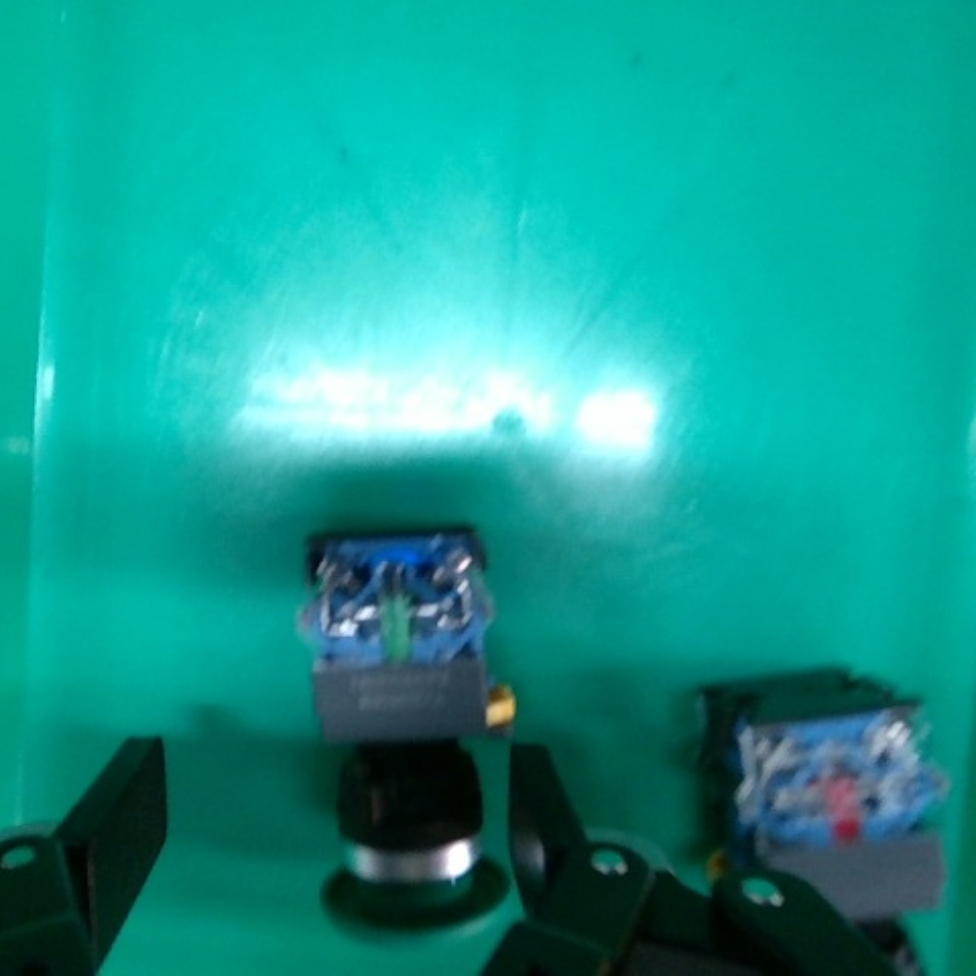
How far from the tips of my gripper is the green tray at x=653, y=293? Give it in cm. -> roughly 12.3 centimetres
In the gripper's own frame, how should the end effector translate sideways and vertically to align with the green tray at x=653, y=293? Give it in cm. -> right by 6.7 centimetres / up by 10.1 centimetres
